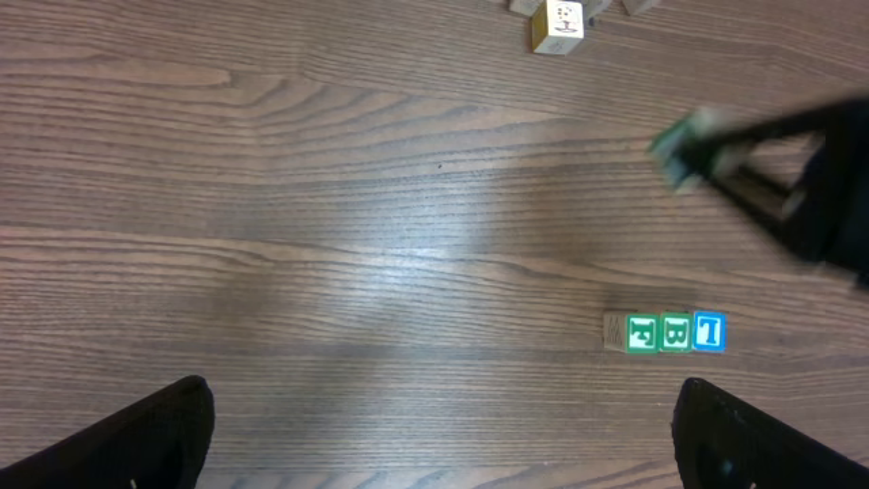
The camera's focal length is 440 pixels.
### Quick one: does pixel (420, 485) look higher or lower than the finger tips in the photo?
Lower.

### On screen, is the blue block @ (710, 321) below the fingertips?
No.

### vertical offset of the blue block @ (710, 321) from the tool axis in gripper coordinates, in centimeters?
Down: 13.0 centimetres.

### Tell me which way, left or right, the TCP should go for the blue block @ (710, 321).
Right.

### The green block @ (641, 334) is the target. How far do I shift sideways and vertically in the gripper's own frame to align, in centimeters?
Right: 15.8 centimetres and down: 13.8 centimetres.

